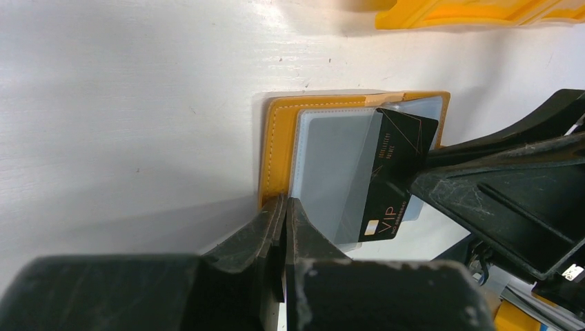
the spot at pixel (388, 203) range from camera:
0.191 metres.
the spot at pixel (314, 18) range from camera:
0.128 metres.
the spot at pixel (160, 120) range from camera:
0.104 metres.
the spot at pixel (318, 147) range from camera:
0.150 metres.
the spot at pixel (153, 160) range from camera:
0.108 metres.
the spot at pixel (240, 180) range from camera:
0.134 metres.
